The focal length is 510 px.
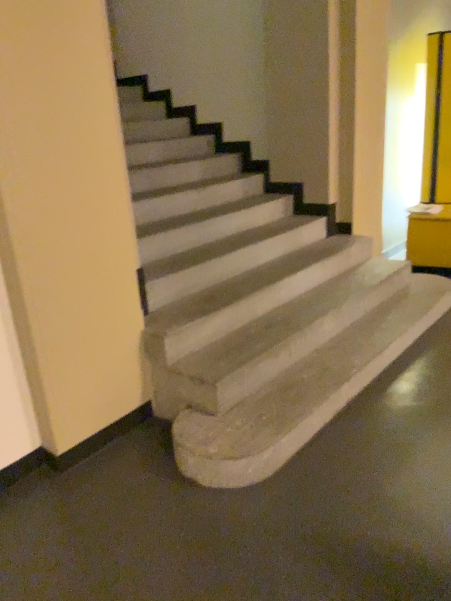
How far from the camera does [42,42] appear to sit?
1815 mm

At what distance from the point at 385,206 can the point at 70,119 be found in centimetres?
312

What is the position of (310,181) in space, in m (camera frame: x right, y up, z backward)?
(0.66, 0.87, -3.88)

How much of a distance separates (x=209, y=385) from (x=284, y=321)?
0.74 m

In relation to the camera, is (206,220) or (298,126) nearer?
(206,220)

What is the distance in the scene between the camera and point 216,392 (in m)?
2.23

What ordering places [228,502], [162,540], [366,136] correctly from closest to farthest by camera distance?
1. [162,540]
2. [228,502]
3. [366,136]

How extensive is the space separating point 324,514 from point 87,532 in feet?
2.85

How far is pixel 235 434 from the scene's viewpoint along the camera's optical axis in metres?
2.09

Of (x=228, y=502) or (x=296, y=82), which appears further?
(x=296, y=82)

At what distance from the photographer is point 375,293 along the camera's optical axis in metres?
3.38

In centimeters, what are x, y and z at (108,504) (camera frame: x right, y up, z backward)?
(-45, -82, -197)

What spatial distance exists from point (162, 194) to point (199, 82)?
1344 millimetres

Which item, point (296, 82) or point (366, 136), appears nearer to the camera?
point (296, 82)

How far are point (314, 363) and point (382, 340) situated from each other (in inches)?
19.9

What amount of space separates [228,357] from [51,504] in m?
0.99

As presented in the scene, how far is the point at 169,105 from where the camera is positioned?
15.2 ft

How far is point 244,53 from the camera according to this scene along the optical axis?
4.01 m

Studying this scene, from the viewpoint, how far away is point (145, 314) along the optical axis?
98.6 inches

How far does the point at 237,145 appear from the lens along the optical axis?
14.1 ft

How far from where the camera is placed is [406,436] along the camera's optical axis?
7.32ft

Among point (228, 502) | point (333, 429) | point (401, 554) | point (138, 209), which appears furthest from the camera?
point (138, 209)

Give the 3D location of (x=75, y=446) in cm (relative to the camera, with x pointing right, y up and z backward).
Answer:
(-66, -67, -223)
